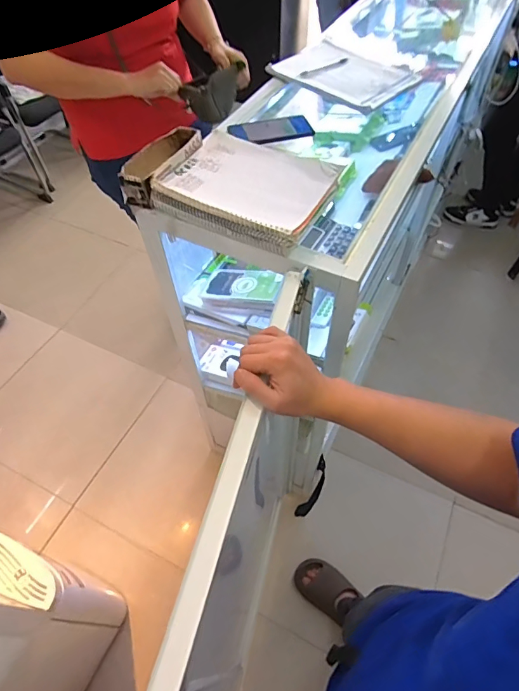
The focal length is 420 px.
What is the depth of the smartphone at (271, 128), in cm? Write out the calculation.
Edges: (231, 135), (310, 124)
True size parallel to the image plane: about 15.8 cm
Size in the image = sqrt((310 - 231)^2 + (135 - 124)^2) = 80 px
Distance from the camera = focal length * true size / size in the image = 420 * 15.8 / 80 = 83.0 cm
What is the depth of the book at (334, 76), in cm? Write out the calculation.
Edges: (266, 68), (420, 80)
True size parallel to the image plane: about 35.3 cm
Size in the image = sqrt((420 - 266)^2 + (80 - 68)^2) = 154 px
Distance from the camera = focal length * true size / size in the image = 420 * 35.3 / 154 = 96.3 cm
